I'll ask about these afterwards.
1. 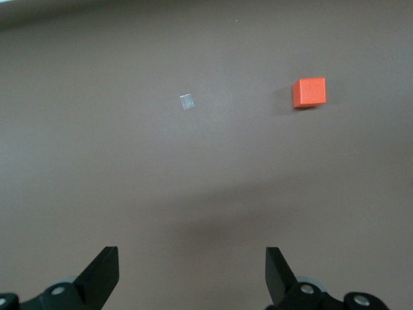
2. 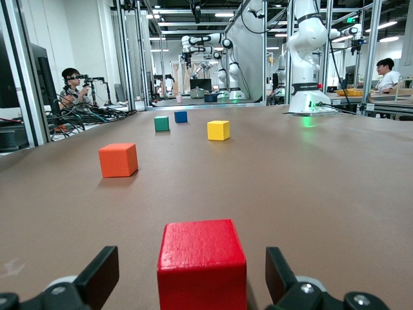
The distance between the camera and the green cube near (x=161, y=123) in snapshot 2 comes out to 92.8 cm.
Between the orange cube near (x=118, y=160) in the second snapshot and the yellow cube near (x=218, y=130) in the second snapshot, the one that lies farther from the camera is the yellow cube.
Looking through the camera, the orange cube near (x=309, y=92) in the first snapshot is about 47.8 cm away.
